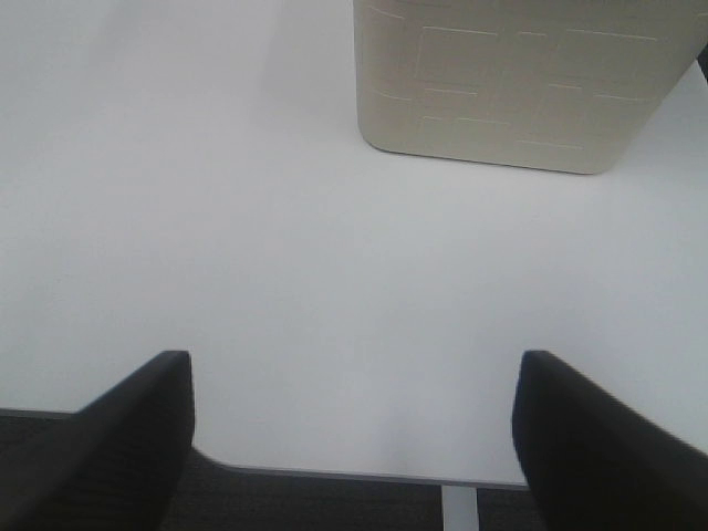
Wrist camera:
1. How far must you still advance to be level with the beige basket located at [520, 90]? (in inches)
8.6
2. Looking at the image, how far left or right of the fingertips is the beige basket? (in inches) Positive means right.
3.8
